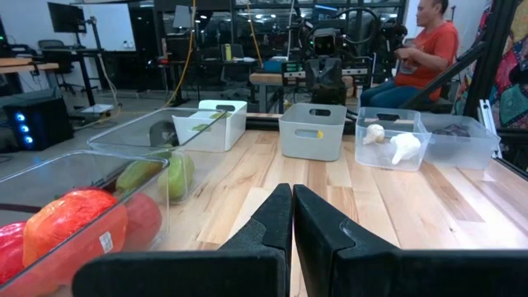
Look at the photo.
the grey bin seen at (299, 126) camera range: 54.0 centimeters.
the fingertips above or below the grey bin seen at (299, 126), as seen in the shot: Below.
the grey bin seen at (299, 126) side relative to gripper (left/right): Right.
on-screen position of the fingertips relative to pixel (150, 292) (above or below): Above.
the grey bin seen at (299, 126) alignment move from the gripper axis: 5.5 centimeters to the right and 8.2 centimeters down.
